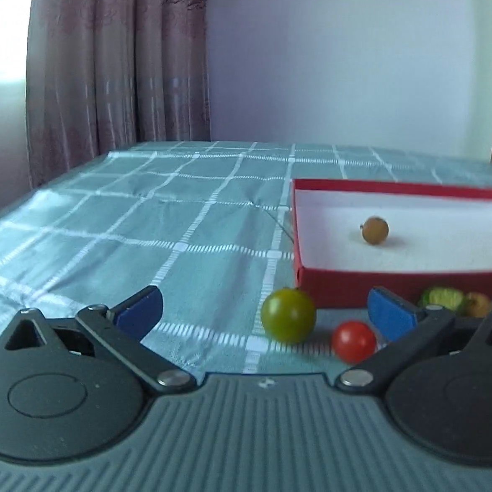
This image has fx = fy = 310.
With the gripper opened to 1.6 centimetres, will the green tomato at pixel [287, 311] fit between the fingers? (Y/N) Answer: N.
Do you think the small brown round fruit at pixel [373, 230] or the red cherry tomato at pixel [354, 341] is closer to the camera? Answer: The red cherry tomato.
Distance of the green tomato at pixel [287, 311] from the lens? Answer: 17.6 centimetres.
